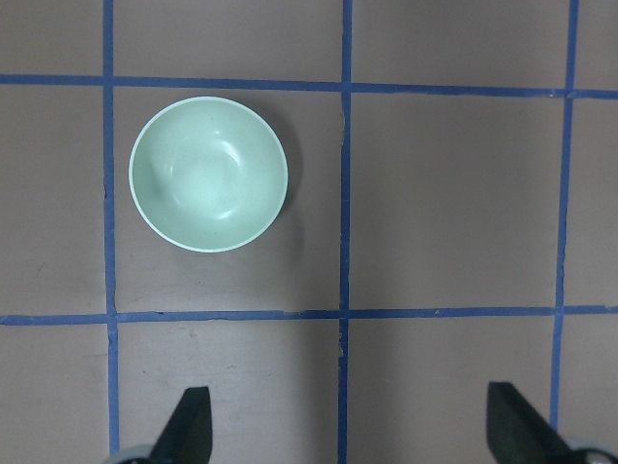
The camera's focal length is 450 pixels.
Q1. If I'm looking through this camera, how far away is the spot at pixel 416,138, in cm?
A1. ~48.0 centimeters

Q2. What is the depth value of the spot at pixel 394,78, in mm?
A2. ~475 millimeters

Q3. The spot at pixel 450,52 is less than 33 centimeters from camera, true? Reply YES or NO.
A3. NO

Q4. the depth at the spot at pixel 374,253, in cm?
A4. ~48.3 centimeters

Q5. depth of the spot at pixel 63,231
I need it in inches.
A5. ~18.1 inches

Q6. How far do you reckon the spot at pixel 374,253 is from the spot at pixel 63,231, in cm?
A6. ~32.1 centimeters

